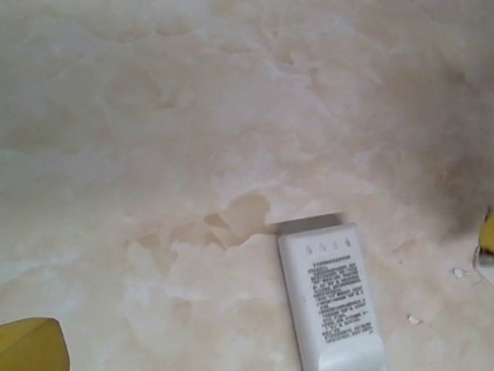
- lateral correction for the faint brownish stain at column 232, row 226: left
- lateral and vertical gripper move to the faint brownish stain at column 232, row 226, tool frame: 3.8 centimeters left / 8.0 centimeters down
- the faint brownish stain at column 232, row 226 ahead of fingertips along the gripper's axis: 16.4 centimeters
